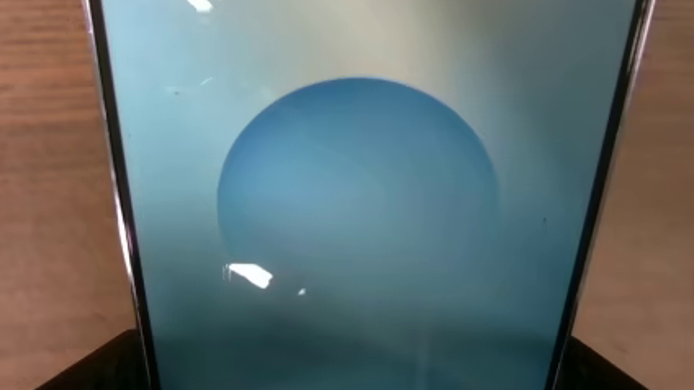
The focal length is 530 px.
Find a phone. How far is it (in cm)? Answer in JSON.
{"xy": [365, 31], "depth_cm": 6.7}
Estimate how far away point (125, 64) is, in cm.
6.8
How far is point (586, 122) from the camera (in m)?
0.07
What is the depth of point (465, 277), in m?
0.08
